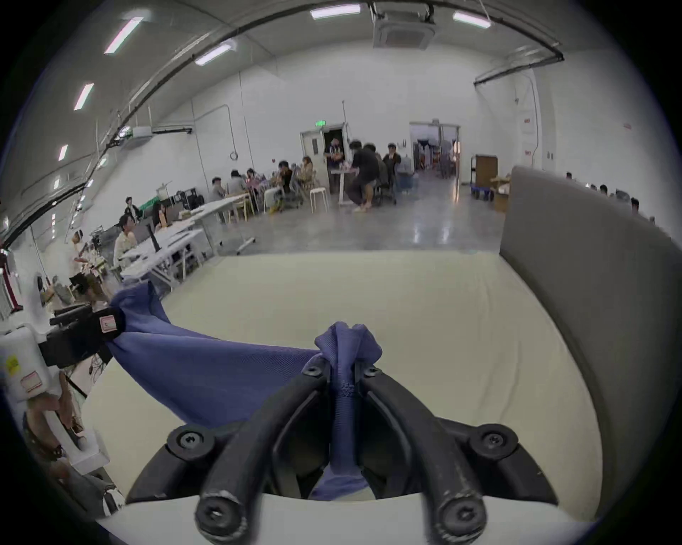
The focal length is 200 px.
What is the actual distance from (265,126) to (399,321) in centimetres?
751.7

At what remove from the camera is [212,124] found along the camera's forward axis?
5.27 meters

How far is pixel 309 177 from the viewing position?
5.18 m

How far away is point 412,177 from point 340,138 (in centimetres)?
261.8

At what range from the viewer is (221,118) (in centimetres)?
517.7

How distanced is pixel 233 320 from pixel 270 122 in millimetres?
7222

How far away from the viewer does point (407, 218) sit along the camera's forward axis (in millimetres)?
3157

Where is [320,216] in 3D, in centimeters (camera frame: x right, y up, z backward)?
(-38.4, 104.9, -367.8)

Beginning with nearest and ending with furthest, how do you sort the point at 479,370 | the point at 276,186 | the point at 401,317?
the point at 479,370
the point at 401,317
the point at 276,186

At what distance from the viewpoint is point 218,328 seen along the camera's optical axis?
70.6cm

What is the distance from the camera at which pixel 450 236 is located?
8.043 ft

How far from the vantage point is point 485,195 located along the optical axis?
4.04 m

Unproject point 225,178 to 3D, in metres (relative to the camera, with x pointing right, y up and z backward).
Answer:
(-4.471, 3.636, -6.412)

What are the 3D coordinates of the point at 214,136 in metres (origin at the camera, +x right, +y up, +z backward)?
(-4.831, 5.197, -5.542)

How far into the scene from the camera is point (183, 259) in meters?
1.13

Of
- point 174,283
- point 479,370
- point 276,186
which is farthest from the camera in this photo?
point 276,186

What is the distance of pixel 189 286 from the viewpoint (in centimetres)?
103.2

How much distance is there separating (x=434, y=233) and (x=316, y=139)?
5.23m

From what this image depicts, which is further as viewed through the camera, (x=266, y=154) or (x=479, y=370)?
(x=266, y=154)

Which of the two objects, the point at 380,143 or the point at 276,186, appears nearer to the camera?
the point at 276,186

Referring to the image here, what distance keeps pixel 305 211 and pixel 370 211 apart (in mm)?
1401

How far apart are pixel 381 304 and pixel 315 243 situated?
2.01 metres
